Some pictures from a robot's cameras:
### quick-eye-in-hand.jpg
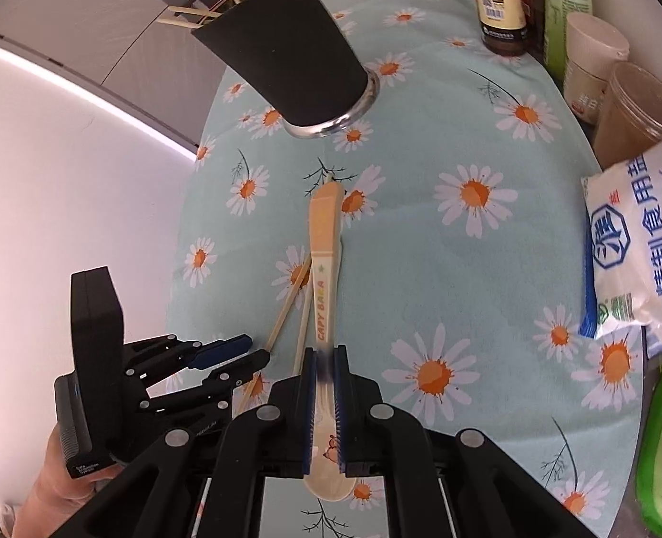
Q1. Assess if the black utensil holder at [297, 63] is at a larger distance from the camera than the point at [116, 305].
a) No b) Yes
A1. b

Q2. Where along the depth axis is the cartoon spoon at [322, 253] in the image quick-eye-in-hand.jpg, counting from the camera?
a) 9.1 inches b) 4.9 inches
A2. b

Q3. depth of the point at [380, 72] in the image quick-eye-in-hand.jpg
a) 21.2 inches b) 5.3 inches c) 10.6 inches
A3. c

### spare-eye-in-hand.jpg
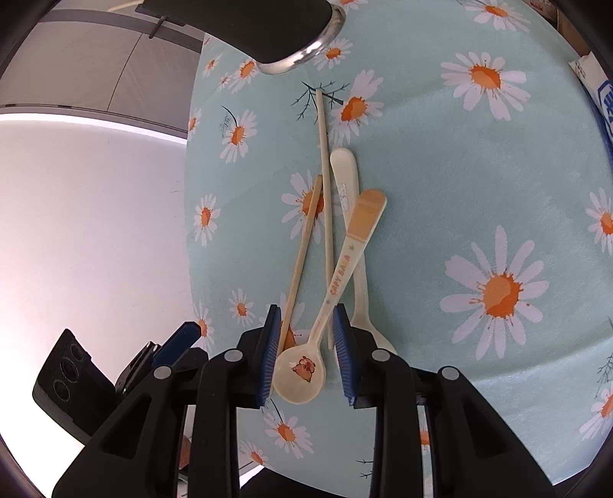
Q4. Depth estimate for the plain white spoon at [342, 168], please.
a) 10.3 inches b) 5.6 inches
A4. b

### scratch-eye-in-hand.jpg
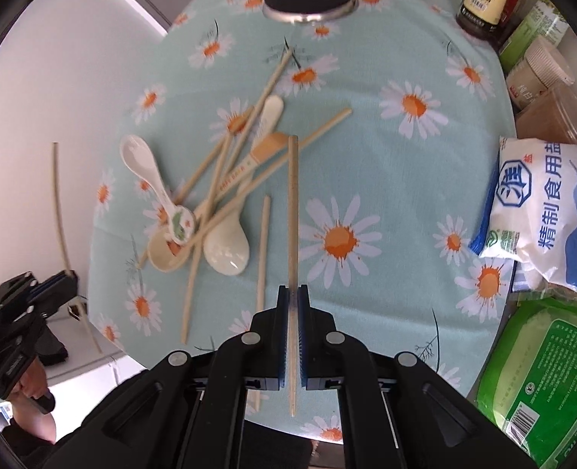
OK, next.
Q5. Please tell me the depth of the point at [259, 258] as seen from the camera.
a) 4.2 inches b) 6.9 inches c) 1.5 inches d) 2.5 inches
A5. b

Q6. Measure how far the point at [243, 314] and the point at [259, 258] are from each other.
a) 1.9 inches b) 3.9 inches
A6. a

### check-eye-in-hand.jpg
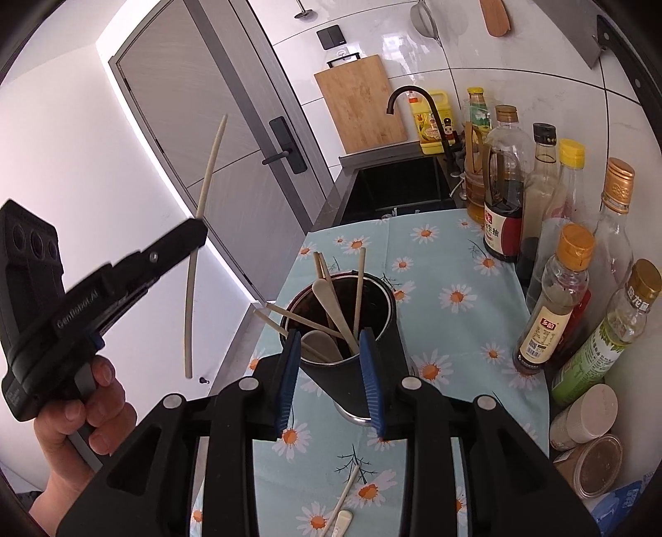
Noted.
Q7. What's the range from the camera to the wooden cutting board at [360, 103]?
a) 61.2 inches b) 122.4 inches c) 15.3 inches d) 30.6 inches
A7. d

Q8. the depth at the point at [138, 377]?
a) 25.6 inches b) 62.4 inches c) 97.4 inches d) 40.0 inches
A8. d

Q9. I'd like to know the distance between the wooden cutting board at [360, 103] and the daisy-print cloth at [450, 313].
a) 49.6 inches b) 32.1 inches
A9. b

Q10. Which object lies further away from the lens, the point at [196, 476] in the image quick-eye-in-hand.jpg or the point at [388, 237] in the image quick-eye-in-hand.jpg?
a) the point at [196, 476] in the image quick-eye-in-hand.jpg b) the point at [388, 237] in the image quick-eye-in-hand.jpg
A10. b

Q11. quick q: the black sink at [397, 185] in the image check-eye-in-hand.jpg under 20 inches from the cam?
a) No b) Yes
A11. a

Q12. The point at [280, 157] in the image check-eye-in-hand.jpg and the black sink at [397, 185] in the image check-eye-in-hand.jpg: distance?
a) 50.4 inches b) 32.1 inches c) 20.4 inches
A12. c

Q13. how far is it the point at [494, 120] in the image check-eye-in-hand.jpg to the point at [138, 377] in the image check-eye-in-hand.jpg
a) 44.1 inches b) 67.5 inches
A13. b

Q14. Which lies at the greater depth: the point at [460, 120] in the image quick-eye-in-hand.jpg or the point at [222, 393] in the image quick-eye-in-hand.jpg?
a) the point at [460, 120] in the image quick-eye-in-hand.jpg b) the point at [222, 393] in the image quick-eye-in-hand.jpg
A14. a

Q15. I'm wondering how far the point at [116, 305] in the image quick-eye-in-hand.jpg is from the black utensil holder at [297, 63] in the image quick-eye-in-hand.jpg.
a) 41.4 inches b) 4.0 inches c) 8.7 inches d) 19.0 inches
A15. c

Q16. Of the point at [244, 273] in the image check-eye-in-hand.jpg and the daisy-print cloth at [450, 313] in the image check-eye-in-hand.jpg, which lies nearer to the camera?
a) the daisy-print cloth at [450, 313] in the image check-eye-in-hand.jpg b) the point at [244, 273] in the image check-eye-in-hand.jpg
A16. a

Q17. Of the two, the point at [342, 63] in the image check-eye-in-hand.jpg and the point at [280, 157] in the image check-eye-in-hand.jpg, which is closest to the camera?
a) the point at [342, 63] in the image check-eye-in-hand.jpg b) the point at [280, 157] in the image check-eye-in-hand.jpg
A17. a

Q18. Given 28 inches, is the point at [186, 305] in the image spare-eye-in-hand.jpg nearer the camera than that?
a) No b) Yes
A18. a

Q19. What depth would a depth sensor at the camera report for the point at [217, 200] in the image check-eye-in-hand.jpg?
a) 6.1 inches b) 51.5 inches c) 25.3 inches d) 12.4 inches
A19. b

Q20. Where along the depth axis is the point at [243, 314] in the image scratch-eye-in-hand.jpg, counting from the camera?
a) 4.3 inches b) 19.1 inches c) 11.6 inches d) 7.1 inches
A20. d

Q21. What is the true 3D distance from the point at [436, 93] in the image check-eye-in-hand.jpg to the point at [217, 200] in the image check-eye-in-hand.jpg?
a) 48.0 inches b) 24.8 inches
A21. a

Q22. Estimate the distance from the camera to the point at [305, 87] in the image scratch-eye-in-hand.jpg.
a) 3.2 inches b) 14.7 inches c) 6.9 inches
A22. c

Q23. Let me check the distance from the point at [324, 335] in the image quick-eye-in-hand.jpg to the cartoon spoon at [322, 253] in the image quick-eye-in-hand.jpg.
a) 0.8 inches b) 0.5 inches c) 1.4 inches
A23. c

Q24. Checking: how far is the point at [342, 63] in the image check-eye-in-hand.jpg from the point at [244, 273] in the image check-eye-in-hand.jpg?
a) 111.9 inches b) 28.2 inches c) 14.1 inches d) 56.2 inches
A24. d

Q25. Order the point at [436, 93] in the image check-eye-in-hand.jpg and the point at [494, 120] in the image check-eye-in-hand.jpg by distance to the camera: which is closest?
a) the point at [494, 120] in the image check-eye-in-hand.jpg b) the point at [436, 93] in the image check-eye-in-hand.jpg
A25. a

